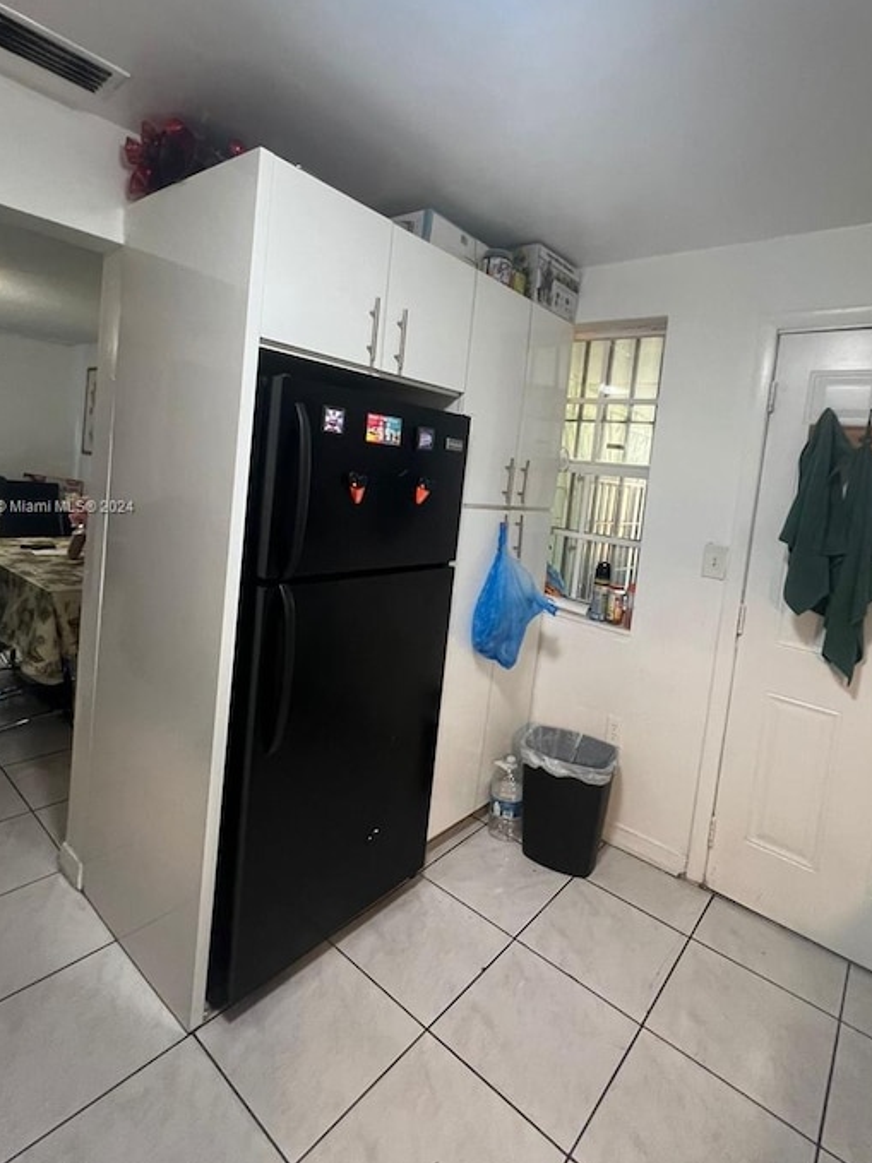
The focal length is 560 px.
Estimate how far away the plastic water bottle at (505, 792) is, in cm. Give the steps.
Edges: (507, 754), (507, 840)
True size ≈ 35.2 cm
Size in pixels = 840 − 754 = 86 px
Distance = focal length × true size / size in pixels = 560 × 35.2 / 86 = 229.2 cm
